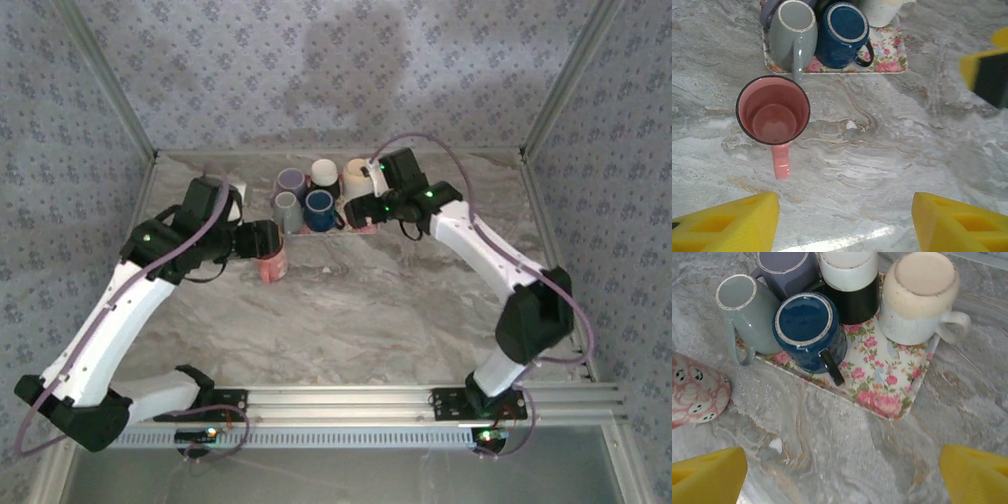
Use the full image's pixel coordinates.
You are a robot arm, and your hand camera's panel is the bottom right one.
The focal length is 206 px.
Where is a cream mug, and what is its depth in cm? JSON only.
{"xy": [918, 297], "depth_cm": 22.1}
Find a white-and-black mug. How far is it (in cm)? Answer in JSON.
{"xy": [849, 278], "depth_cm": 24.3}
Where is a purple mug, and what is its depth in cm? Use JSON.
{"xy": [784, 268], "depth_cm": 26.5}
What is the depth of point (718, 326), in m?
0.359
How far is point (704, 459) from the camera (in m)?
0.077
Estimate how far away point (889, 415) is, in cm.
27.9
